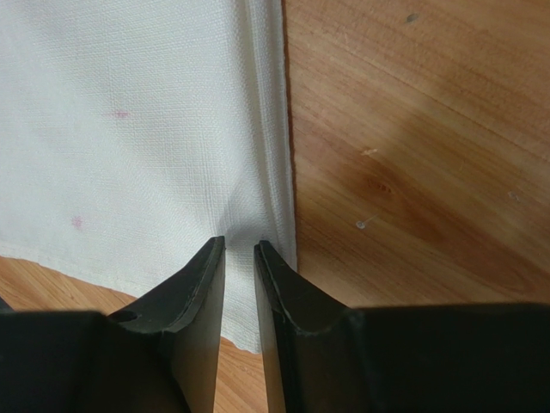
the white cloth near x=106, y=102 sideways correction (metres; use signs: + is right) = -0.061
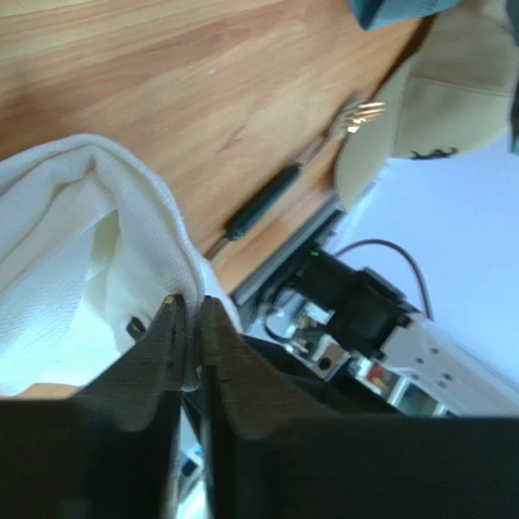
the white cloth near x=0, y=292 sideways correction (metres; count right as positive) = -0.054
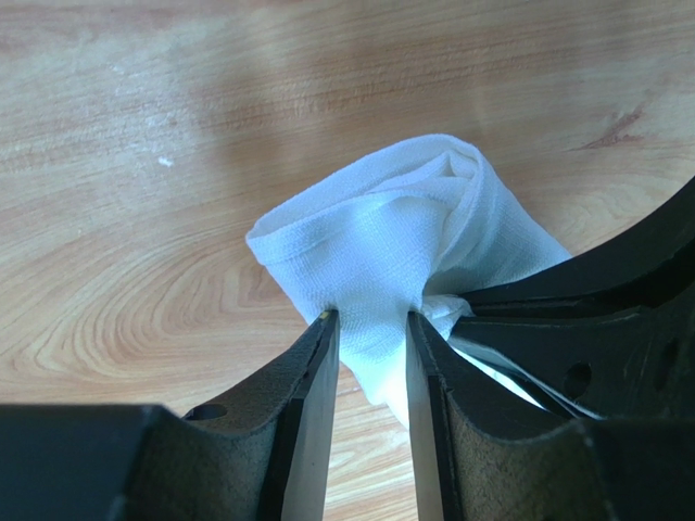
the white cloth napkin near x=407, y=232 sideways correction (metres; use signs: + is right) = 0.011
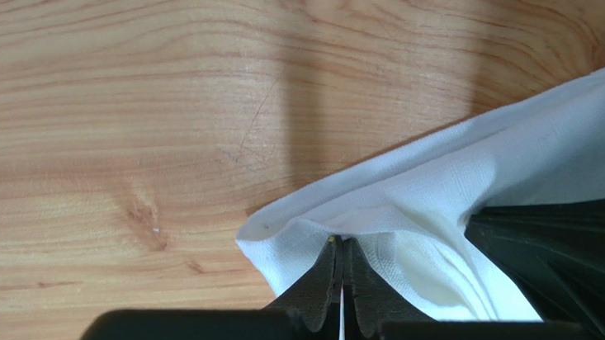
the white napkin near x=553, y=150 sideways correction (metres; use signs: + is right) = 0.079
